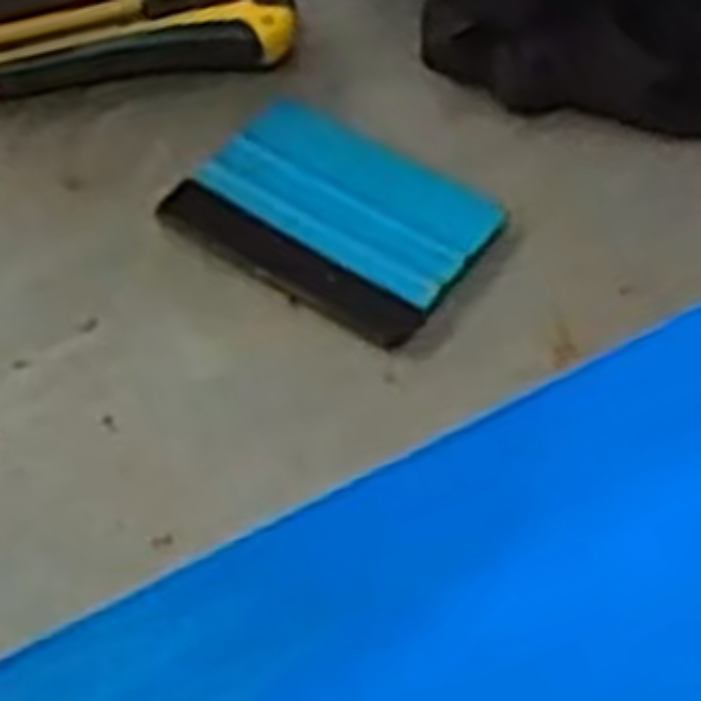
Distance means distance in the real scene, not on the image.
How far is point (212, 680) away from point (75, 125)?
0.729 feet

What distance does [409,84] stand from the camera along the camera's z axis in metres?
0.629

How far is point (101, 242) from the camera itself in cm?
58.0

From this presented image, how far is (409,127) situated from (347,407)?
0.124 metres

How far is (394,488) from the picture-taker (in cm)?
50.6

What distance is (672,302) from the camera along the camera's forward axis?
568 mm

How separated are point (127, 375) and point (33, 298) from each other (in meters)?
0.045

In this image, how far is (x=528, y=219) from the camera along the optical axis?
58.3cm

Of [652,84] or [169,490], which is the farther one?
[652,84]

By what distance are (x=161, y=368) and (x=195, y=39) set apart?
13.7 centimetres

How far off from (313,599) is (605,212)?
0.605ft

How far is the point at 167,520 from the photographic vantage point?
0.510m

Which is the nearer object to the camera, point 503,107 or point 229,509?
point 229,509

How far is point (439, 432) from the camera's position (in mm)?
534

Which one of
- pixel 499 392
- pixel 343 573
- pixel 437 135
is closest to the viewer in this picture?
pixel 343 573

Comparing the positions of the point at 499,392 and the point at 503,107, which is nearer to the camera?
the point at 499,392

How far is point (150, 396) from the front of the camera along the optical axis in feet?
1.771

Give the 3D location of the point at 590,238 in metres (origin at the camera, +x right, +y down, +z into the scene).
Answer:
(0.082, -0.039, 0.581)

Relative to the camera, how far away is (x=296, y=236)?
0.573m

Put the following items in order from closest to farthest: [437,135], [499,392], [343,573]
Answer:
[343,573] < [499,392] < [437,135]

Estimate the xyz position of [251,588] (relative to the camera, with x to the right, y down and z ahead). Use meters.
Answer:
(-0.028, 0.067, 0.486)

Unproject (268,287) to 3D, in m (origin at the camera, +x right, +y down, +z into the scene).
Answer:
(-0.027, -0.021, 0.569)

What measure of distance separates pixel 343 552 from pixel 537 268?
13.4cm
